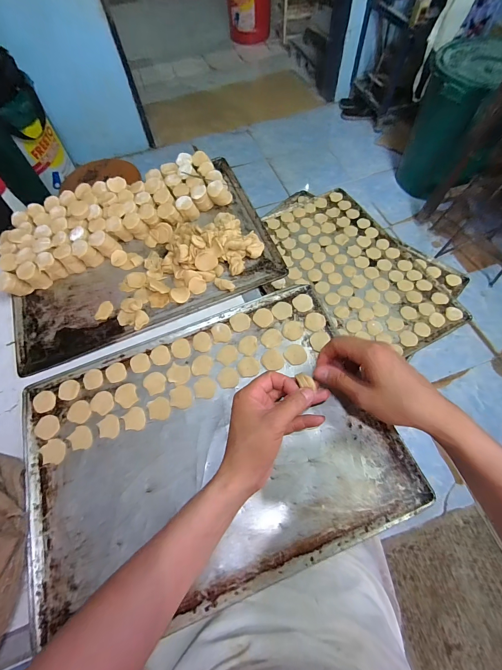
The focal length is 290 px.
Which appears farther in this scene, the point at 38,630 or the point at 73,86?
the point at 73,86

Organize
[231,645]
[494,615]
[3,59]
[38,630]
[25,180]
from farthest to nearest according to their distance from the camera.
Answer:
[25,180]
[3,59]
[494,615]
[231,645]
[38,630]

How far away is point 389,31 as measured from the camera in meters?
1.733

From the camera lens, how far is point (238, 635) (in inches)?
14.57

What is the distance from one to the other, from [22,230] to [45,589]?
21.01 inches

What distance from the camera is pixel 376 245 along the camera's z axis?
2.221 ft

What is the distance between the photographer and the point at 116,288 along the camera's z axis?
0.502 metres

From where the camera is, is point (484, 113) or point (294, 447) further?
point (484, 113)

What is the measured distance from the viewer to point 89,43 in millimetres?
1476

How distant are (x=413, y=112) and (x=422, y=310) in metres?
1.661

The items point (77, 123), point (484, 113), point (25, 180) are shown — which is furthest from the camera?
point (77, 123)

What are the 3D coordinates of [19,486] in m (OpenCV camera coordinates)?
(-0.290, 0.189, 0.365)

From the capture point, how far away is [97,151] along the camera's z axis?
1.822 metres

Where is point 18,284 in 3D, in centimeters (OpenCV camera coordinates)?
(-39.0, -8.4, 48.9)

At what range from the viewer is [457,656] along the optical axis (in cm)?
84.5

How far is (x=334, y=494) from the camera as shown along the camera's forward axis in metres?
0.345

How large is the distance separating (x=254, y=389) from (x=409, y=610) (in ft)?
3.486

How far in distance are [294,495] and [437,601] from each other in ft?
3.225

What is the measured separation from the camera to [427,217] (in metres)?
1.480

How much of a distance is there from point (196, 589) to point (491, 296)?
161.8 centimetres

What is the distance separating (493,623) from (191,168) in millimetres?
1490

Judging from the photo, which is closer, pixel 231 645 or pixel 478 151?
pixel 231 645

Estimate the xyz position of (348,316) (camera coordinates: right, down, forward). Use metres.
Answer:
(0.199, -0.037, 0.597)
